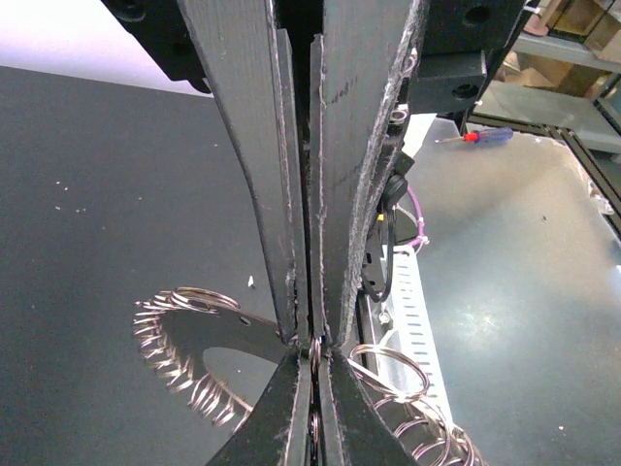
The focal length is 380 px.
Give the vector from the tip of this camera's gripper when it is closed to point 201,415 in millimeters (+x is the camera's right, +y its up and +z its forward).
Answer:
(-94, -118, 223)

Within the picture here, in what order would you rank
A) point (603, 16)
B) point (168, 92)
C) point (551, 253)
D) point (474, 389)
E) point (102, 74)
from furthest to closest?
1. point (603, 16)
2. point (102, 74)
3. point (168, 92)
4. point (551, 253)
5. point (474, 389)

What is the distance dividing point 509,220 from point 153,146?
527mm

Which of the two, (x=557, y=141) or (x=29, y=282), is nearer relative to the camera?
(x=29, y=282)

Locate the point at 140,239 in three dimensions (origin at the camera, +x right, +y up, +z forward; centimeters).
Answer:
(-19.1, -0.4, 42.2)

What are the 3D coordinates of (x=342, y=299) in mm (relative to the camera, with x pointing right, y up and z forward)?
(6, -13, 76)

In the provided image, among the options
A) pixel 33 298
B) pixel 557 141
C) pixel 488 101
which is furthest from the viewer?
pixel 488 101

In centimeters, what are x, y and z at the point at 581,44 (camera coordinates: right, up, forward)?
(136.6, 96.9, 191.3)

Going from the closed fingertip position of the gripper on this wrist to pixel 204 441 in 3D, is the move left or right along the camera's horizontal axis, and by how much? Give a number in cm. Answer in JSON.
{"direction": "left", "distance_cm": 9.0}

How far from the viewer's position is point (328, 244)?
74 millimetres

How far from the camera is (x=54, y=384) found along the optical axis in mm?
317

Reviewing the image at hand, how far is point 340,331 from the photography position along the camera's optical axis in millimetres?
78

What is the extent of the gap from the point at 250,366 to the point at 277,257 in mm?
313

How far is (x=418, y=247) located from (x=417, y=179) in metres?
0.14

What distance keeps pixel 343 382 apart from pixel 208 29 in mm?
71

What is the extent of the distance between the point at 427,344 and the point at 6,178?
512 millimetres

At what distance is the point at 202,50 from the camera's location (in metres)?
0.07

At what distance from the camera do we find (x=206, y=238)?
44.2 centimetres

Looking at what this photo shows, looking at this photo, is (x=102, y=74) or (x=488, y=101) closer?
(x=102, y=74)

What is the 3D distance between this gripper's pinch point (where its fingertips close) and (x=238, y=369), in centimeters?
28.7

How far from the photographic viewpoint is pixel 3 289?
1.169 ft

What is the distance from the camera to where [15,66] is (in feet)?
2.02

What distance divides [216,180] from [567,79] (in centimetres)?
295.4

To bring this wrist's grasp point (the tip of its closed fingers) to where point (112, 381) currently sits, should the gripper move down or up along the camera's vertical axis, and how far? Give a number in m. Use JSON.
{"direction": "down", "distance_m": 0.093}

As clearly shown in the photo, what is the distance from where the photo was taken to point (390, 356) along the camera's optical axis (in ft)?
1.27

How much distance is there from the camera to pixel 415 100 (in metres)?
0.12

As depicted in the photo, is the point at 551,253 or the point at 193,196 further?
the point at 551,253
